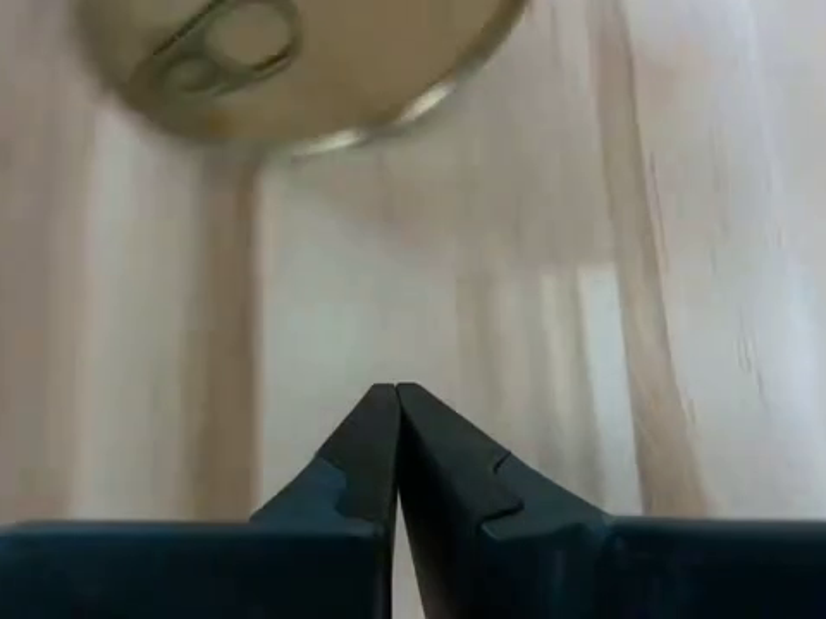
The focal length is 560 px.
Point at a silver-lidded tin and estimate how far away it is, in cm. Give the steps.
Position in the image: (298, 76)
Edges: (102, 75), (463, 75)
Apparent size = 463 - 102 = 361 px
True size ~ 9.9 cm
Depth = focal length * true size / apparent size = 560 * 9.9 / 361 = 15.4 cm
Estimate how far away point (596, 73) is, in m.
0.148
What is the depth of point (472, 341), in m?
0.136
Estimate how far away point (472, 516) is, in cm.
6.0
